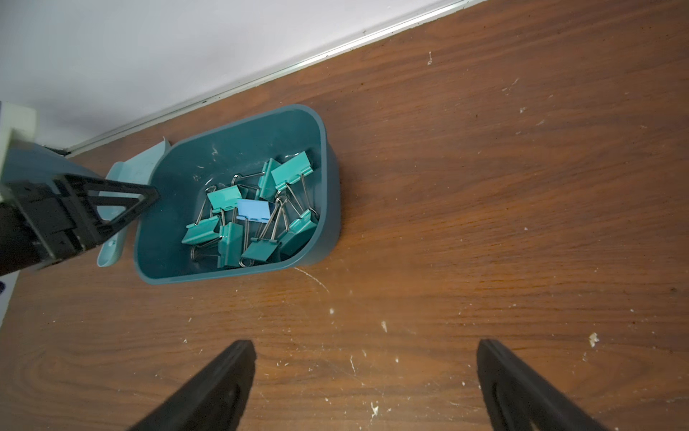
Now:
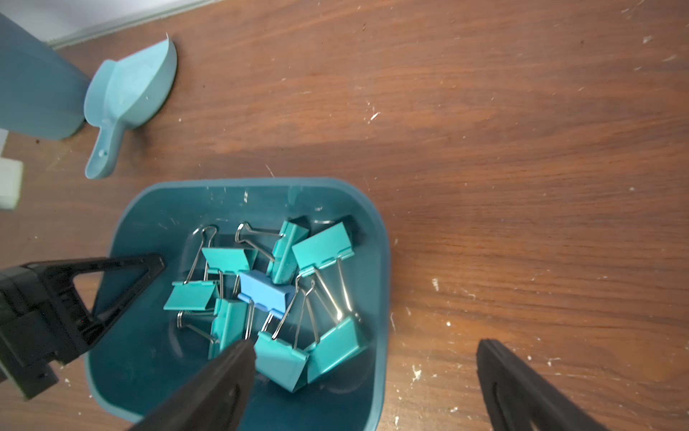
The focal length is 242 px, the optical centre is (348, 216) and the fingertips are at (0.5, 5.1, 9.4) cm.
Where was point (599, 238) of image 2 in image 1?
[506, 272]
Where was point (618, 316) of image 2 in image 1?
[528, 338]
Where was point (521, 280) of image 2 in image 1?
[450, 315]
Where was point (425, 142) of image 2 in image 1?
[368, 206]
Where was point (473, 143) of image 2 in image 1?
[404, 203]
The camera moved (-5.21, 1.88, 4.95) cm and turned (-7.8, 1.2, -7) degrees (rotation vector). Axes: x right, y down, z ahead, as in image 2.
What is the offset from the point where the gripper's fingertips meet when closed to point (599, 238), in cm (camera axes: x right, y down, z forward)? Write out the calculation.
Same point in image 1: (506, 272)
Lens distortion: small
With the camera's turn undone = (506, 272) rotated by (7.8, -1.2, 7) degrees = (489, 255)
Shift in x = 489 − 599 = -110 px
Pixels from centre = 489 − 348 = 141 px
Depth = (focal length × move right − pixels from centre × move ahead) ÷ shift = (242 × (-5.21) − 141 × 4.95) ÷ (-110) = (-1260.82 − 697.95) ÷ (-110) = -1958.77 ÷ (-110) = 17.8 cm
Right of the camera = (x − centre x) × depth ÷ focal length = (599 − 348) × 17.8 ÷ 242 = 18.5 cm
Down from the camera = (y − centre y) × depth ÷ focal length = (238 − 216) × 17.8 ÷ 242 = 1.6 cm
Offset = (right, down, depth) − fingertips = (18.5, 1.6, 17.8) − (0.5, 5.1, 9.4) = (18.0, -3.5, 8.4) cm
If I closed now, would that point be between the fingertips? no
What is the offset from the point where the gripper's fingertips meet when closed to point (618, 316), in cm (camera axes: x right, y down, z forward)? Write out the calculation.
Same point in image 1: (528, 338)
Lens distortion: small
With the camera's turn undone = (528, 338) rotated by (7.8, -1.2, 7) degrees = (497, 316)
Shift in x = 497 − 618 = -121 px
Pixels from centre = 497 − 348 = 149 px
Depth = (focal length × move right − pixels from centre × move ahead) ÷ shift = (242 × (-5.21) − 149 × 4.95) ÷ (-121) = (-1260.82 − 737.55) ÷ (-121) = -1998.37 ÷ (-121) = 16.5 cm
Right of the camera ≈ 18.5 cm
Down from the camera ≈ 6.4 cm
Offset = (right, down, depth) − fingertips = (18.5, 6.4, 16.5) − (0.5, 5.1, 9.4) = (18.0, 1.3, 7.1) cm
If I closed now, would that point be between the fingertips? no
